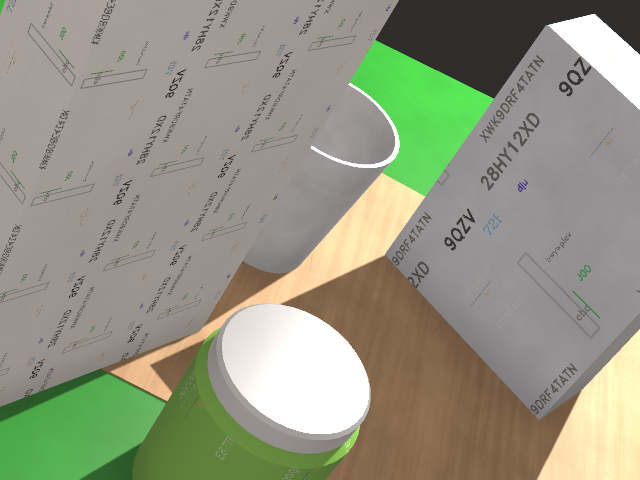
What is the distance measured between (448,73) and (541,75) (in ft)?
1.972

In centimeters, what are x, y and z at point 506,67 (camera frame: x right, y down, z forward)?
(20.5, -18.9, 133.2)

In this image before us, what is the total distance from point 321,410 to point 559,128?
277 millimetres

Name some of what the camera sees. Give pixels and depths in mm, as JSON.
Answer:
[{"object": "jar", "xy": [260, 403], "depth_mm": 556}]

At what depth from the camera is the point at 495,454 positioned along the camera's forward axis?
0.775 m

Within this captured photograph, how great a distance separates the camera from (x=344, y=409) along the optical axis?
578 mm

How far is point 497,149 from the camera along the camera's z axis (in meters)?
0.784

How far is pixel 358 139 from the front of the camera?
2.605 ft

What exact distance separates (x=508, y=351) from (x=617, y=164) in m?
0.157

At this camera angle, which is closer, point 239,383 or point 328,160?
point 239,383

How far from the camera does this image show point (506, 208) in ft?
2.593

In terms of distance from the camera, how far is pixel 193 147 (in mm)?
557

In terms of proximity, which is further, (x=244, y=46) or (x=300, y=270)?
(x=300, y=270)

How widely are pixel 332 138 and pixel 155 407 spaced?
0.746 ft

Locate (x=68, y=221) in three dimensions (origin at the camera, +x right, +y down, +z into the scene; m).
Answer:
(-0.110, -0.008, 0.533)

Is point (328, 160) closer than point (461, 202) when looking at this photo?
Yes

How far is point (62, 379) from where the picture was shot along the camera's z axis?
0.655 metres

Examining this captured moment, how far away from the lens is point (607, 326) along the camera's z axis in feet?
2.507
